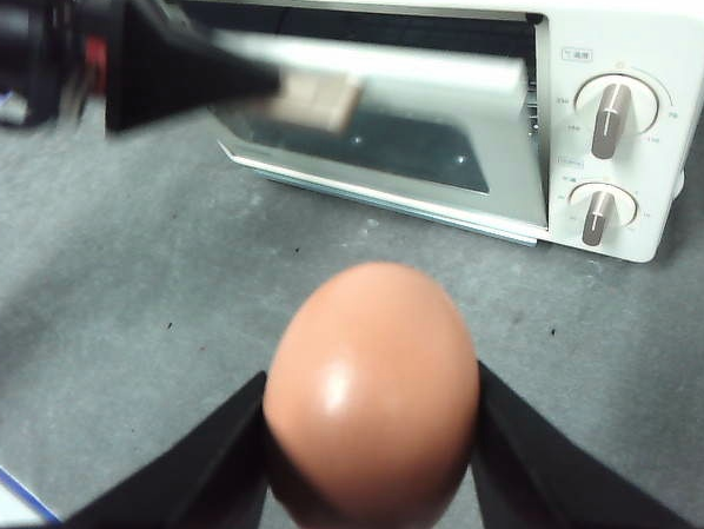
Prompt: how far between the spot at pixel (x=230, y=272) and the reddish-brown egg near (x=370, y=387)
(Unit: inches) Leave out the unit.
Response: 15.4

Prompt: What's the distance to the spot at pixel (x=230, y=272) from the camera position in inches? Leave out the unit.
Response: 18.2

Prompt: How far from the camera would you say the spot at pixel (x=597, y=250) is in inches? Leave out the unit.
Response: 13.4

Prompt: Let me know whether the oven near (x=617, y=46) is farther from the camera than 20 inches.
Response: no

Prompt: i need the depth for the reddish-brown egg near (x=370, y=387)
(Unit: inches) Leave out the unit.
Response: 3.5

